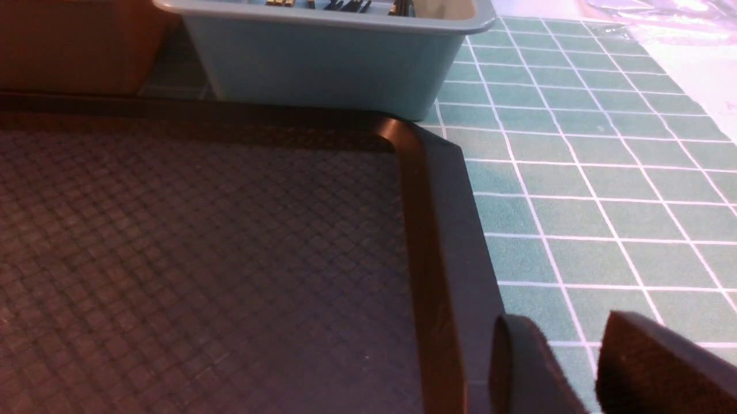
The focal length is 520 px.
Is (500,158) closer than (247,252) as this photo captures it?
No

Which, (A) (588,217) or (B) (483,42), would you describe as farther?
(B) (483,42)

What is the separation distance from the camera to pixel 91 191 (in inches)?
12.29

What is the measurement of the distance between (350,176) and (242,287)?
10.8 centimetres

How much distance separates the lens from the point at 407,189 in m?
0.327

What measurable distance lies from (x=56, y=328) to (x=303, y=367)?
0.117m

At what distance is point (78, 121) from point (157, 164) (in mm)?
80

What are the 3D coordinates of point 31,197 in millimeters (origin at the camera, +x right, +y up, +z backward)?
(-203, 11, -306)

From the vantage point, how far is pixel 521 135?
40.8 cm

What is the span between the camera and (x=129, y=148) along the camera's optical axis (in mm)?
345

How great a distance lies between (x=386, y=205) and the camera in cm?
31.9

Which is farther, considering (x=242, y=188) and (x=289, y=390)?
(x=242, y=188)

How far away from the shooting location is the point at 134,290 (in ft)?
0.854

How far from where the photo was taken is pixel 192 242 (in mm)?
286

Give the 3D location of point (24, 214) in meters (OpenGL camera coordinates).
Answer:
(-0.200, 0.001, -0.295)

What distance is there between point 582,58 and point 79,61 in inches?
17.39

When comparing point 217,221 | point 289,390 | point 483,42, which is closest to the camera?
point 289,390

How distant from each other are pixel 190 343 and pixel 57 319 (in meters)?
0.065

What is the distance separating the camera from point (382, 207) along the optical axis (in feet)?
1.041

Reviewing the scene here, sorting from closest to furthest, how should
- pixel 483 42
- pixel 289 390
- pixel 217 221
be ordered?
pixel 289 390 < pixel 217 221 < pixel 483 42

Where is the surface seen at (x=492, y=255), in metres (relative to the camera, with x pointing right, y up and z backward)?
(0.066, -0.023, -0.306)

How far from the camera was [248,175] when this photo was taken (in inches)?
13.06

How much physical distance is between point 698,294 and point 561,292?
8.0 centimetres
